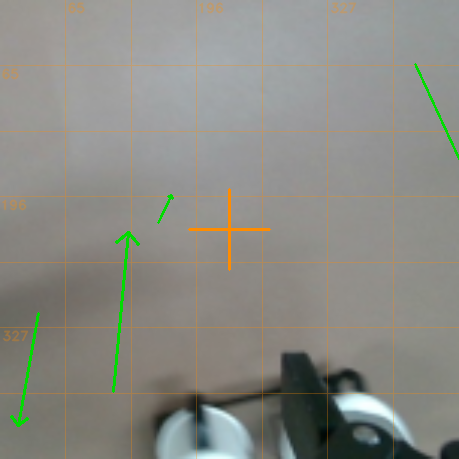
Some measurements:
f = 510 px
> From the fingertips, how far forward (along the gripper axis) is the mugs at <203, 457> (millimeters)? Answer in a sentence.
In the gripper's forward direction, the gap from the tips to the mugs at <203, 457> measures 263 millimetres.
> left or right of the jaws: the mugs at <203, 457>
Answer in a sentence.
With respect to the fingers, the mugs at <203, 457> are located on the right.
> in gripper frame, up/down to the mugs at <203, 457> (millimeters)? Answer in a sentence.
In the gripper frame, the vertical correction needed to align with the mugs at <203, 457> is 224 millimetres down.
